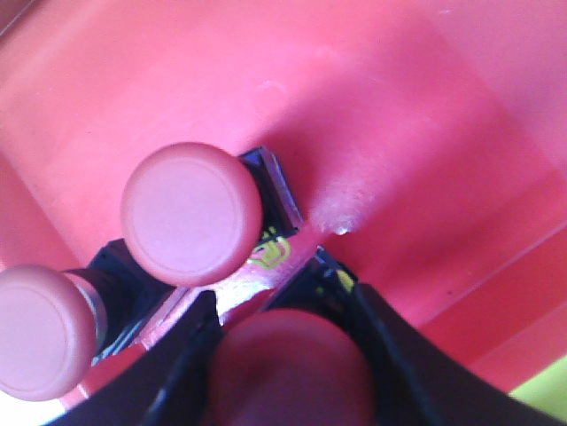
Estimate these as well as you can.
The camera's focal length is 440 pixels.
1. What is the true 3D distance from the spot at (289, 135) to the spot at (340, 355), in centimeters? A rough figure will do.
11
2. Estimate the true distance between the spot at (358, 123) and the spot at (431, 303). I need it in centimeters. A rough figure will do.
8
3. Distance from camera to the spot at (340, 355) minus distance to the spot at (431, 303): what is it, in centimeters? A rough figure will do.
-8
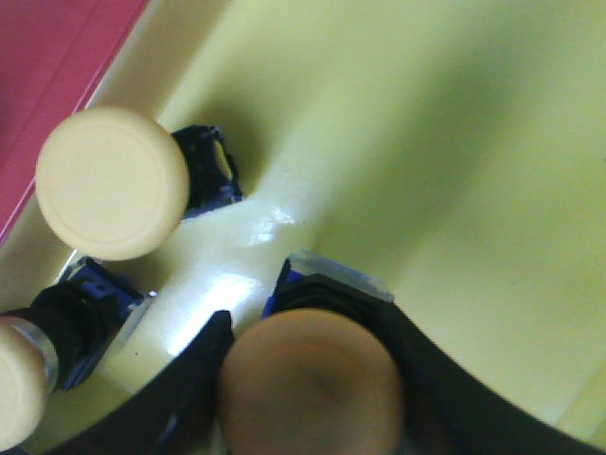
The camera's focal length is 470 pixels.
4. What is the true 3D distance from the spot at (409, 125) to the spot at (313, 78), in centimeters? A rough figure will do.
4
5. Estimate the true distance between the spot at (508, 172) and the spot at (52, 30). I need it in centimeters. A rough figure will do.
19
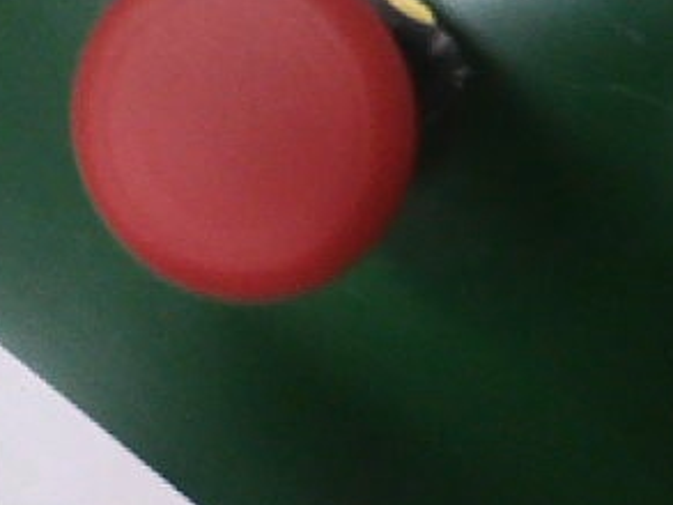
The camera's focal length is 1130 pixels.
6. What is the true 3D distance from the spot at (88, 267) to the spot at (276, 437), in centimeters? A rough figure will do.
5
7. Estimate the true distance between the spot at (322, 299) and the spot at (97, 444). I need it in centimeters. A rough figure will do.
11
